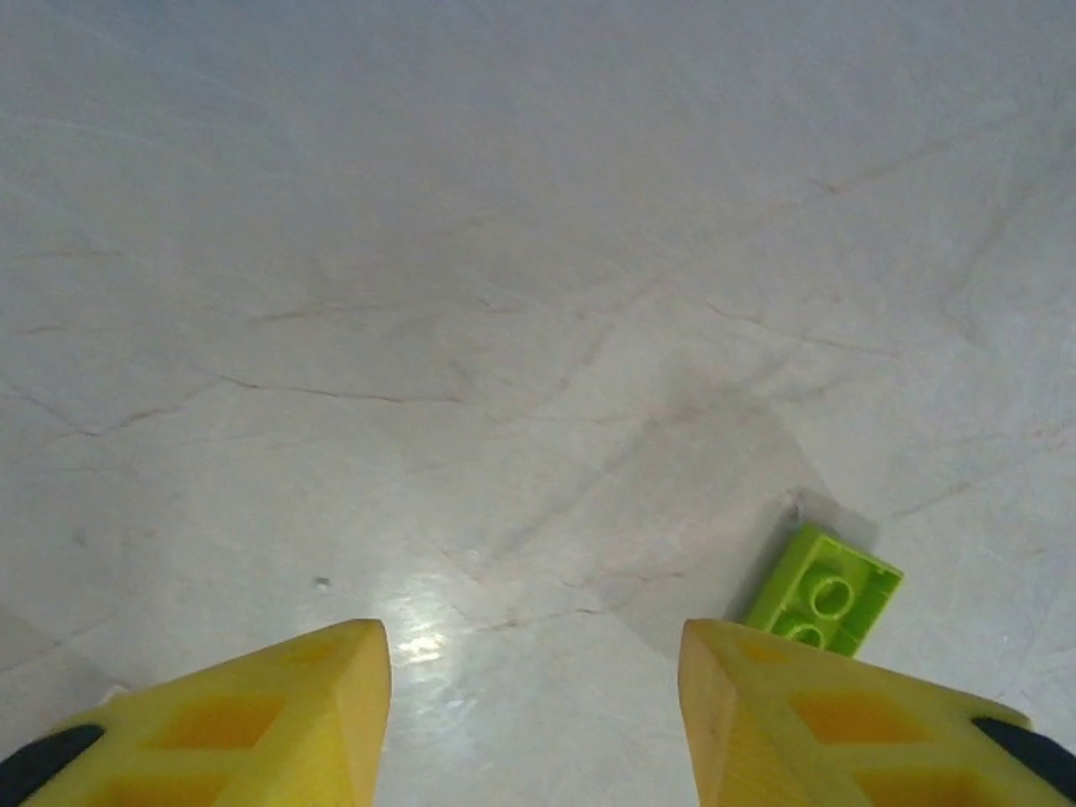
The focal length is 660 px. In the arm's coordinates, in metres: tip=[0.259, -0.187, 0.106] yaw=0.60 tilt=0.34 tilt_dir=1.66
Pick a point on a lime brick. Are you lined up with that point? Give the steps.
Lime brick: at (824, 592)
Spot straight below the gripper: (476, 484)
Error right in the image ≈ 0.101 m
Error up in the image ≈ -0.036 m
Image right, in the arm's axes = (cos(yaw), sin(yaw)) = (cos(0.60), sin(0.60)) = (0.825, 0.565)
Image up, in the arm's axes = (-sin(yaw), cos(yaw)) = (-0.565, 0.825)
Move = error right × image right + error up × image up = 0.101 × (0.825, 0.565) + (-0.036) × (-0.565, 0.825) = (0.104, 0.027) m
Goal = tip + move = (0.259, -0.187) + (0.104, 0.027) = (0.363, -0.160) m
Distance to move = √(0.104² + 0.027²) = 0.107 m
Lined up (within 0.02 m)? 0.107 ≥ 0.02, so no
